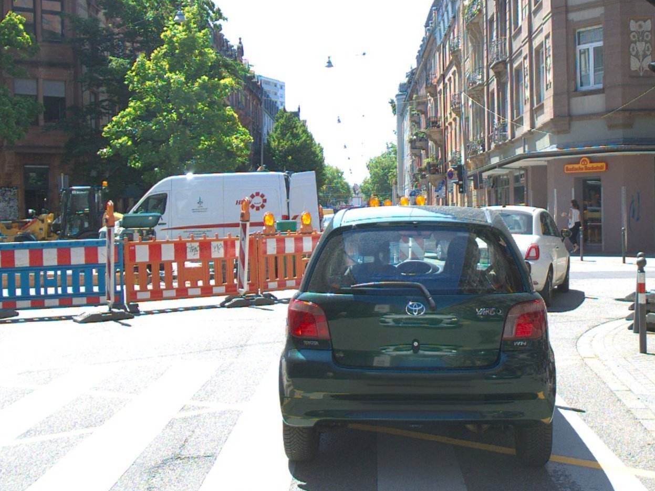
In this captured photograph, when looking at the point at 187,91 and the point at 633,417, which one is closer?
the point at 633,417

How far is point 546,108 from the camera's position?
29.3 metres

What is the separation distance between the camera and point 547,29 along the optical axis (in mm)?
28970

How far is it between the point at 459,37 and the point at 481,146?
13.1m

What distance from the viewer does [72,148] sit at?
130ft

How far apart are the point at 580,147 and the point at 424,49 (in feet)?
172

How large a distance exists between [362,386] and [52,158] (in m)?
38.4

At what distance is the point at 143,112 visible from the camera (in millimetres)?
33075

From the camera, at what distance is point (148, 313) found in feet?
43.4

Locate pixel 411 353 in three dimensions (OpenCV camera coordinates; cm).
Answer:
(45, 55, 456)

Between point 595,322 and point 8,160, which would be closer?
point 595,322

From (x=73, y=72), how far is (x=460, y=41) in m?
25.0

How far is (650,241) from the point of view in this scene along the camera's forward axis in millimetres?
26641

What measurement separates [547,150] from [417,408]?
24.2 meters

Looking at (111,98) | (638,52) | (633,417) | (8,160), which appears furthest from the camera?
(111,98)

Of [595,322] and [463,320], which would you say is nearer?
[463,320]

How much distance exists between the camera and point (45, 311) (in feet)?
45.6

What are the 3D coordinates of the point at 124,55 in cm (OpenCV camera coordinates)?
(-980, -876, 4132)

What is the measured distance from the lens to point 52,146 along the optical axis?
3936cm

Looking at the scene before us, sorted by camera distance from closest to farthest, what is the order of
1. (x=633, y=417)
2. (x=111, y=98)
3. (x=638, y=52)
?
(x=633, y=417) < (x=638, y=52) < (x=111, y=98)

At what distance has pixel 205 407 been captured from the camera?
265 inches

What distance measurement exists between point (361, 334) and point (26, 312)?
1037 centimetres

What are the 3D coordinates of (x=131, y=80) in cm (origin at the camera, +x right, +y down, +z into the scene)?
(-787, -634, 3446)
